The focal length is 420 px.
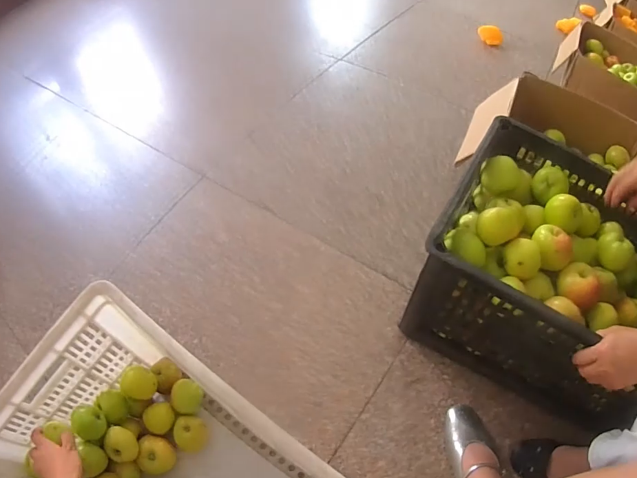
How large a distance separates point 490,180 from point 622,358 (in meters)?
0.362

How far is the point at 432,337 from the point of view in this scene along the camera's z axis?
0.722m

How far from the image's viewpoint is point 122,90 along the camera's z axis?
1287mm

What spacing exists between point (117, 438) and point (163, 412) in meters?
0.095

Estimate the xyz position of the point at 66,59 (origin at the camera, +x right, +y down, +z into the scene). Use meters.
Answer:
(-1.129, -0.802, 1.513)

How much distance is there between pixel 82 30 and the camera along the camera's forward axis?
170.2 centimetres

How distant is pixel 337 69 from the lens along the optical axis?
1.237 m

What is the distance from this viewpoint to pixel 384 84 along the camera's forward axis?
1172 millimetres

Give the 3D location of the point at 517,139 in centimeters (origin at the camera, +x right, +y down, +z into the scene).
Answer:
(35.2, -18.2, 68.1)

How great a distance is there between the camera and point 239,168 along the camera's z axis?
3.316ft

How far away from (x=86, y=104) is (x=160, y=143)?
0.467m

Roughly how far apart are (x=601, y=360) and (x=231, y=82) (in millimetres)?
1210

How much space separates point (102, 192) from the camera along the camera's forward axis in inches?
39.17

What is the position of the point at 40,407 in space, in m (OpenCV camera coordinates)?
(-0.429, 0.248, 0.502)

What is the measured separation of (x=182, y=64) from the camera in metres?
1.361

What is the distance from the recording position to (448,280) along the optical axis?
57.1 centimetres
